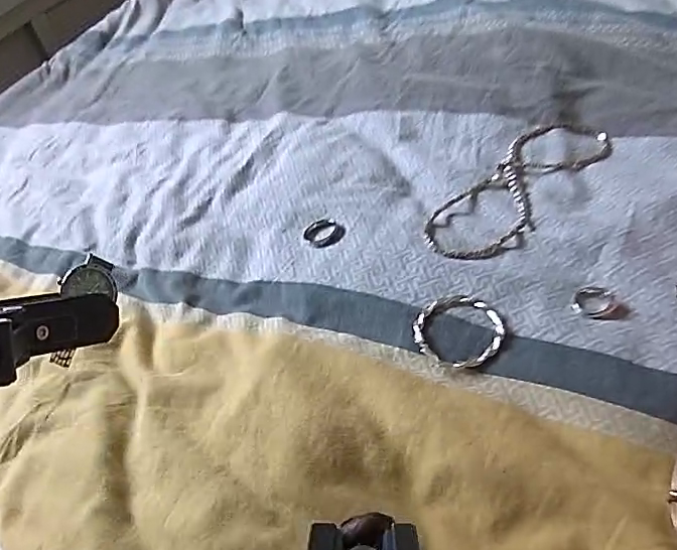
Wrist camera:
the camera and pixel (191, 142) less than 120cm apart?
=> yes
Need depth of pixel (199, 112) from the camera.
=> 56.9cm
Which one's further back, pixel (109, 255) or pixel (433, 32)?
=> pixel (433, 32)
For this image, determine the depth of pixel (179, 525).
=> 23.7cm
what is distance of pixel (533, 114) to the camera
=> 40.0cm
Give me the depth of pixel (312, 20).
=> 69.6cm
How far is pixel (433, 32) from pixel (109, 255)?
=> 35.5cm
